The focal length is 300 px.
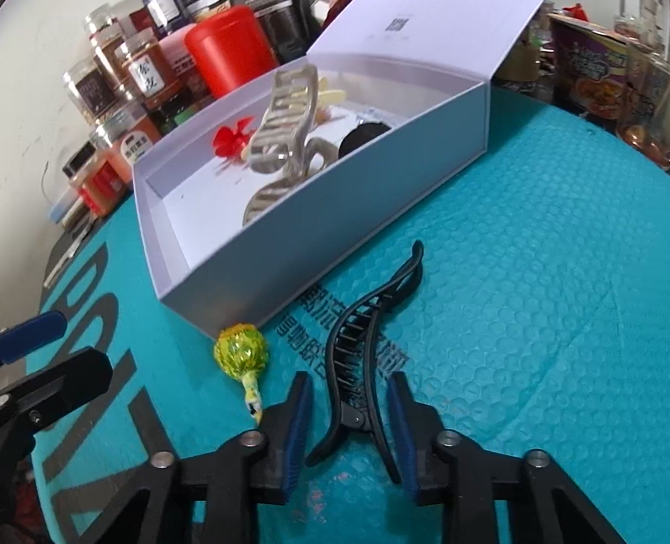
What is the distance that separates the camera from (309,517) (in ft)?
0.317

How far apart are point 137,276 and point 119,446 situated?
142 millimetres

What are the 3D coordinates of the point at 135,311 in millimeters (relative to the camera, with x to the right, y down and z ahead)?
(-157, 27, 199)

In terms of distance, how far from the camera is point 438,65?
169 mm

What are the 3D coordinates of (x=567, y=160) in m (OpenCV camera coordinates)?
(0.163, -0.085, 0.158)

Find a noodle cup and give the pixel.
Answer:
(587, 58)

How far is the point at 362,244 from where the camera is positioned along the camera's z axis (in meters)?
0.170

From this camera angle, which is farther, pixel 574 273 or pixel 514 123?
pixel 514 123

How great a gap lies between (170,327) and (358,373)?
13.1 centimetres

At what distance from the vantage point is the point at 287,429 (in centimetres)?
7.9

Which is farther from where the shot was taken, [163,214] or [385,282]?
[163,214]

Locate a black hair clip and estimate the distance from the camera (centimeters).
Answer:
(361,358), 12.8 centimeters

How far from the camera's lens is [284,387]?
135 millimetres

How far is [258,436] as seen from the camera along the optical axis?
0.074 meters

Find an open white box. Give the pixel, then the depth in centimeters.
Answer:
[337,211], 14.3 centimeters

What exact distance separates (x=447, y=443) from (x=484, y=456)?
1.1 cm

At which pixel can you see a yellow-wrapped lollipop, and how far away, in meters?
[241, 353], 0.127 meters

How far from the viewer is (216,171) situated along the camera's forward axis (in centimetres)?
27.2

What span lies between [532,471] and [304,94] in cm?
21.4

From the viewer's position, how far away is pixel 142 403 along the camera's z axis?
151mm

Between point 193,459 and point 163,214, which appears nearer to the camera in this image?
point 193,459
